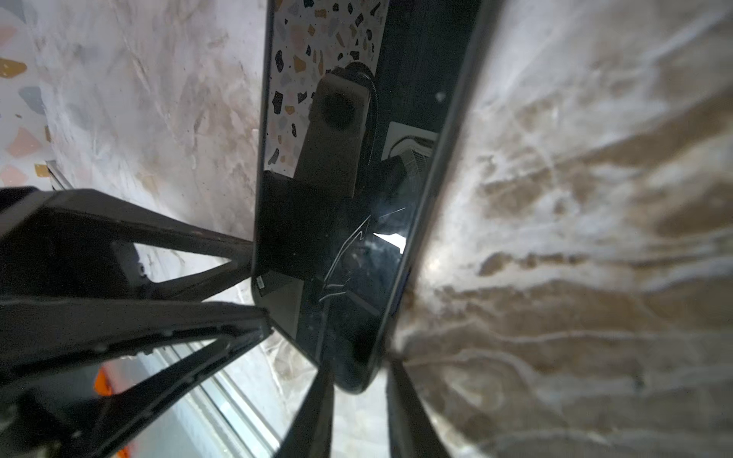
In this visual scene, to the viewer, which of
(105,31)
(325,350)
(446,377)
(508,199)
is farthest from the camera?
(105,31)

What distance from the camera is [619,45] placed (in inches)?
2.08

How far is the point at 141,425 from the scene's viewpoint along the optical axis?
0.295 feet

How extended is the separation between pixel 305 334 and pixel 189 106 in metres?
0.14

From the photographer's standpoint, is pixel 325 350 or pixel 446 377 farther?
pixel 325 350

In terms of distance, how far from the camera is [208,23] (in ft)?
0.41

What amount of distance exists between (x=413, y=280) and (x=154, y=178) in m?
0.22

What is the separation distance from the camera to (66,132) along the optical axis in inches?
12.81

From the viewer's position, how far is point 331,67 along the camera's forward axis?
0.09 metres

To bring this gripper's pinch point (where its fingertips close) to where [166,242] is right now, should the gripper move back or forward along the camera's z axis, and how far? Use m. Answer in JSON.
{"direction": "forward", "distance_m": 0.019}

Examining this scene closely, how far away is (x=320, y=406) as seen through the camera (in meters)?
0.07

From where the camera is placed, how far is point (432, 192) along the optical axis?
2.86 inches

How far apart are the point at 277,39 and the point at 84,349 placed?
10.8 cm

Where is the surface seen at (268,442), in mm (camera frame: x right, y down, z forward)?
(-63, 136, 173)

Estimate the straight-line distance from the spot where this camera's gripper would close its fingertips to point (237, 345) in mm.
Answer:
48

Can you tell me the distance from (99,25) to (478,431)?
34.5 centimetres

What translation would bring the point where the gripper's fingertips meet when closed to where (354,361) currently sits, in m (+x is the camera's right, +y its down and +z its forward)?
(-0.002, -0.001, 0.007)

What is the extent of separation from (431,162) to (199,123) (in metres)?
0.14

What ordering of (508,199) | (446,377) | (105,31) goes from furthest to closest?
(105,31) > (446,377) > (508,199)

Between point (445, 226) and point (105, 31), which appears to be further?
point (105, 31)

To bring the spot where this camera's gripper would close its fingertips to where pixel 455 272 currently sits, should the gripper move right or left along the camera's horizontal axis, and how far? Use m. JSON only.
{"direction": "right", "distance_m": 0.030}

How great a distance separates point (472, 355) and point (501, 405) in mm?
16

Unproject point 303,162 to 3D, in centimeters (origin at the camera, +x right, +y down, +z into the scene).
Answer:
(-2.2, -2.3, 9.8)

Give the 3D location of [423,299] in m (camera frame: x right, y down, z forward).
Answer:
(0.021, 0.023, 0.088)

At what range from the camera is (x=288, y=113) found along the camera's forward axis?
98mm

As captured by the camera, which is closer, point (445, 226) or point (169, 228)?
point (445, 226)

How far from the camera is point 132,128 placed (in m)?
0.20
